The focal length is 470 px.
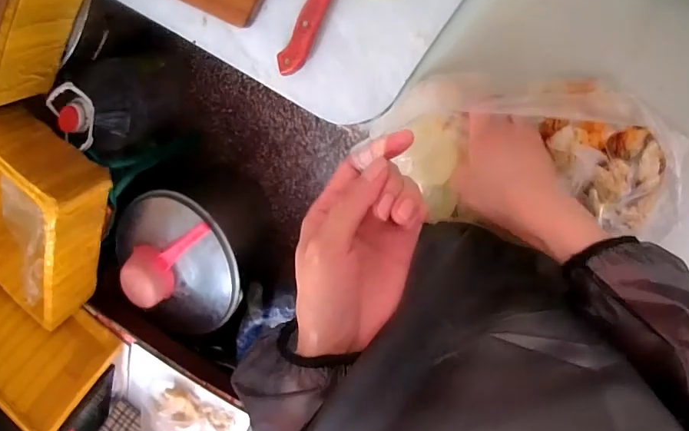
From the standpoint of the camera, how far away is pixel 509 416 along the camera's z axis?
19.9 cm

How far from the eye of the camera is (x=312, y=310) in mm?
260

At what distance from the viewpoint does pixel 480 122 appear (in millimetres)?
366

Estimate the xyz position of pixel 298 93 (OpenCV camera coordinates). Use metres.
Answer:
(-0.055, -0.132, 0.505)

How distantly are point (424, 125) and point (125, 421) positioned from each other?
119.9 cm

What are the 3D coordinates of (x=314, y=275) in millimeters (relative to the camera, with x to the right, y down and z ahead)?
(-17, 32, 258)

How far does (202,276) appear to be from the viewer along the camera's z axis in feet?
3.84

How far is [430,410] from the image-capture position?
0.21m

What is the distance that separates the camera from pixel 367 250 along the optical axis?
11.65 inches

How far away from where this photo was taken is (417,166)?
1.317ft

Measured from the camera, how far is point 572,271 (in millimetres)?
296

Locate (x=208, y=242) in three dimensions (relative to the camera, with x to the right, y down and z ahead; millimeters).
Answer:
(-345, 58, 1148)

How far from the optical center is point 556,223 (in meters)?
0.31
